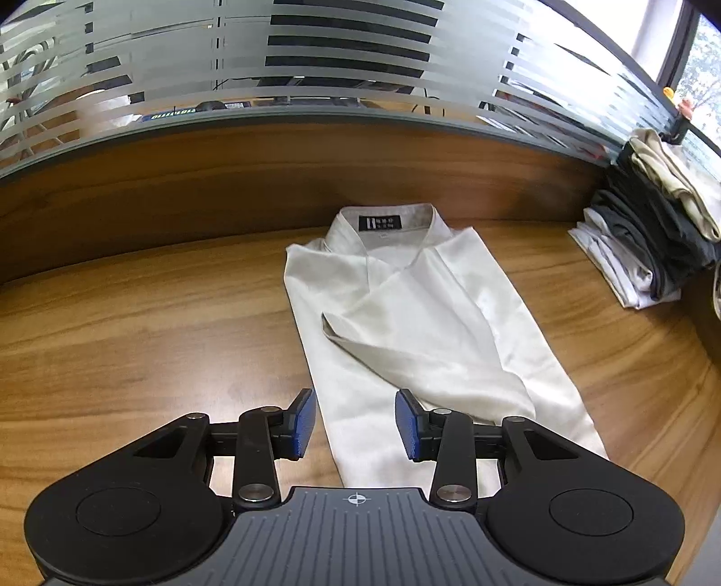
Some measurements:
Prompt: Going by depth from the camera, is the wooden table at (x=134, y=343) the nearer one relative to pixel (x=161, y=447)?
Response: No.

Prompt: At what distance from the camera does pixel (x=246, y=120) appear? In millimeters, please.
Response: 249

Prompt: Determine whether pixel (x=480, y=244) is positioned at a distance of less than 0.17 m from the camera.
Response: No.

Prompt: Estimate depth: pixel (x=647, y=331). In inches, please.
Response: 15.3

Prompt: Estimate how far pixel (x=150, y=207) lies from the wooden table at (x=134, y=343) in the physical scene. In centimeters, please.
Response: 13.4

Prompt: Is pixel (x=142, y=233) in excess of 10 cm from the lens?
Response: Yes.

